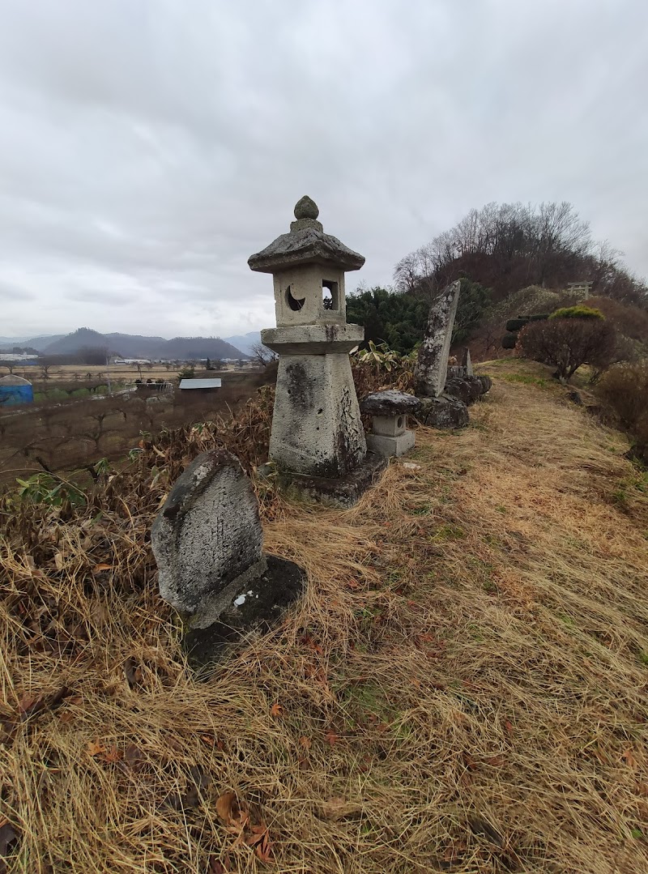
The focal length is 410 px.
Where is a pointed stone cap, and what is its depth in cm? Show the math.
Location: (305, 245)
Endpoints: (250, 255), (362, 255)
Apparent span = 362 - 250 = 112 px
True span ≈ 71.0 cm
Depth = focal length * true span / apparent span = 410 * 71.0 / 112 = 259.9 cm
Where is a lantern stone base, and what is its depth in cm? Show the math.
Location: (317, 417)
Endpoints: (311, 355), (320, 476)
Apparent span = sqrt((320 - 311)^2 + (476 - 355)^2) = 121 px
True span ≈ 83.6 cm
Depth = focal length * true span / apparent span = 410 * 83.6 / 121 = 283.3 cm
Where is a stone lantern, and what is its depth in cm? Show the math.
Location: (313, 351)
Endpoints: (303, 199), (316, 490)
Apparent span = sqrt((316 - 303)^2 + (490 - 199)^2) = 291 px
True span ≈ 197.3 cm
Depth = focal length * true span / apparent span = 410 * 197.3 / 291 = 278.0 cm
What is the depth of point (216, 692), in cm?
158.0
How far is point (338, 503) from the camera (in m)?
2.749
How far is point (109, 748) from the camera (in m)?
1.420
